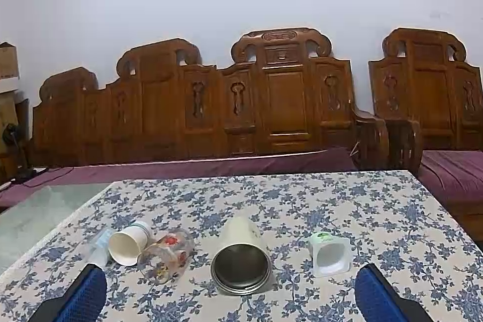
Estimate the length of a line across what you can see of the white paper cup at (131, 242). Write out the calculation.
True size ~ 5.9 cm
Edge pixels: (117, 232), (143, 250)
Apparent size = sqrt((143 - 117)**2 + (250 - 232)**2) = 32 px
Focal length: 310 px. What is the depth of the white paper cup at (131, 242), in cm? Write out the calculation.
Distance = focal length * true size / apparent size = 310 * 5.9 / 32 = 57.2 cm
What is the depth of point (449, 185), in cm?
88.9
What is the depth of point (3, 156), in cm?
164.6
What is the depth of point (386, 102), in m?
1.400
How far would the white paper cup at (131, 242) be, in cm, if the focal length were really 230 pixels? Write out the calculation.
Distance = focal length * true size / apparent size = 230 * 5.9 / 32 = 42.4 cm
